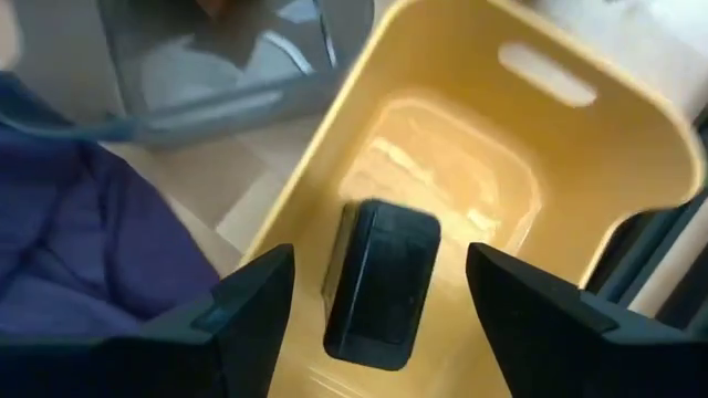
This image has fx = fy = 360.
- the yellow bin located at <486, 144> depth estimate: 217 millimeters
- the dark box located at <381, 281> range from camera: 127 millimeters
- the surface at <360, 354> range from camera: 127 millimeters
